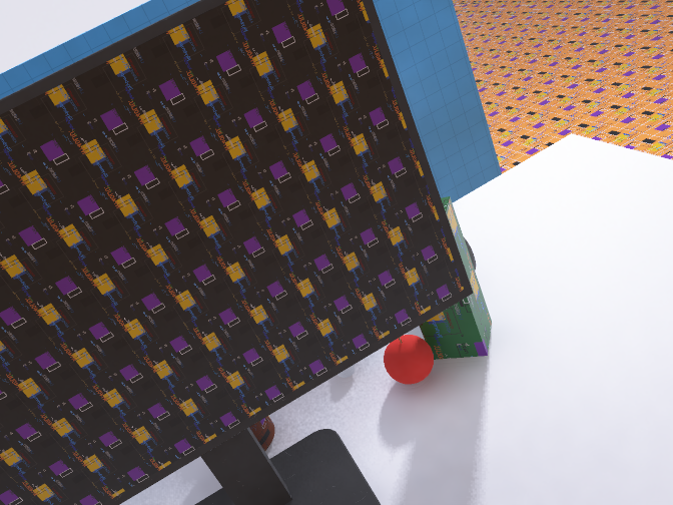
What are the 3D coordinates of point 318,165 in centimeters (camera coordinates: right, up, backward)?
(-1.6, 7.9, -57.5)

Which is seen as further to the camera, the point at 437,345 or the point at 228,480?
the point at 437,345

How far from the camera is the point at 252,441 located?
0.670 m

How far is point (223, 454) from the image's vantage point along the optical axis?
66.2 cm

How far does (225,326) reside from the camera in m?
0.598

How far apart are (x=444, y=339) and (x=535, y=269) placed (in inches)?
7.85

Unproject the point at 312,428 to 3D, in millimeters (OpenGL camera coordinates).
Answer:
(-30, -226, -816)

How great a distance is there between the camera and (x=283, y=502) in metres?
0.715

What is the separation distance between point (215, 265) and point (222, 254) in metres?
0.012

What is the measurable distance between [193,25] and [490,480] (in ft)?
1.706

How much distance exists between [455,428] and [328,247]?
27.9 centimetres

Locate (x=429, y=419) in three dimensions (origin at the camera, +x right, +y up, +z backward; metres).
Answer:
(0.110, -0.198, -0.757)

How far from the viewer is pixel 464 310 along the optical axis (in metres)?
0.774

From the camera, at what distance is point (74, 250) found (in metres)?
0.521

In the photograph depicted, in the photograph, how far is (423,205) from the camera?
24.84 inches

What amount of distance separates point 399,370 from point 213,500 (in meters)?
0.275

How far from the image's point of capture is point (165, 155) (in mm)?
521

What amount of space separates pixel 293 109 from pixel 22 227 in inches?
9.61

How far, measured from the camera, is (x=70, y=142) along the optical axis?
1.609 ft
